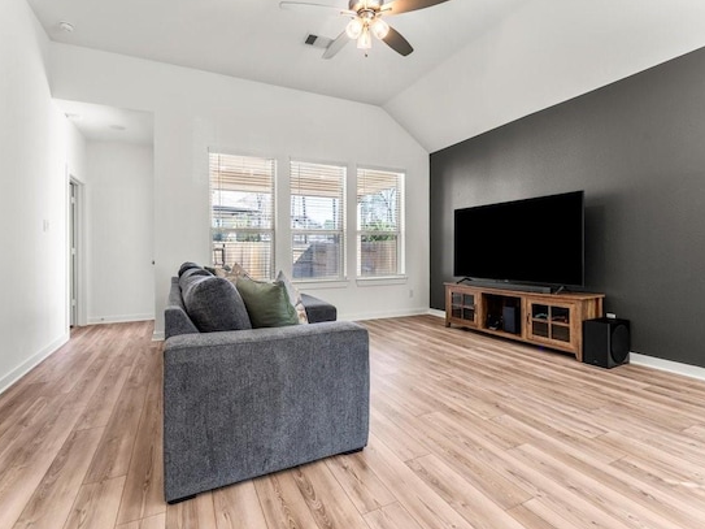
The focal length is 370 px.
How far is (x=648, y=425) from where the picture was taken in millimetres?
2262

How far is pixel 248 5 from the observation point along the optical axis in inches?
131

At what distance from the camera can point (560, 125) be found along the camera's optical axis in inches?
165

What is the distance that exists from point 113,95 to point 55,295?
2303 millimetres

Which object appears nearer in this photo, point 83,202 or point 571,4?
point 571,4

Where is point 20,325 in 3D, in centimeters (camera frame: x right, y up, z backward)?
(-280, -51, -294)

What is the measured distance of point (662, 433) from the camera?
216 cm

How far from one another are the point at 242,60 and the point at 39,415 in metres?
3.98

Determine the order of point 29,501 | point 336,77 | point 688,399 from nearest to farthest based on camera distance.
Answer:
point 29,501 → point 688,399 → point 336,77

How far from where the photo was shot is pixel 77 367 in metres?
3.23

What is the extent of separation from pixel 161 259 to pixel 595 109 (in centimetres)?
500

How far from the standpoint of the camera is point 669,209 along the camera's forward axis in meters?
3.31

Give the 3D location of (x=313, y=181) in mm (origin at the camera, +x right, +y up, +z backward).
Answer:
(-576, 1195, -5270)

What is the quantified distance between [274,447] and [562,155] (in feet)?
13.8

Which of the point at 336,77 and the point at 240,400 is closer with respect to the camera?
the point at 240,400

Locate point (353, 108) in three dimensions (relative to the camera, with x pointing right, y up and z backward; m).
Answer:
(0.00, 2.33, -5.51)

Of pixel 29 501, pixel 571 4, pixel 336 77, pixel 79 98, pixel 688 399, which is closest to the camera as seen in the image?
pixel 29 501

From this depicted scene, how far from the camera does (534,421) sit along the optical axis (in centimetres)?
228

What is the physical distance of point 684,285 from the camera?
3221 mm

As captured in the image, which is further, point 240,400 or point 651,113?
point 651,113

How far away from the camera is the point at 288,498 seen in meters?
1.52

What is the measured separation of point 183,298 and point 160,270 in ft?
8.54

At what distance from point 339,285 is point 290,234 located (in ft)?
3.46
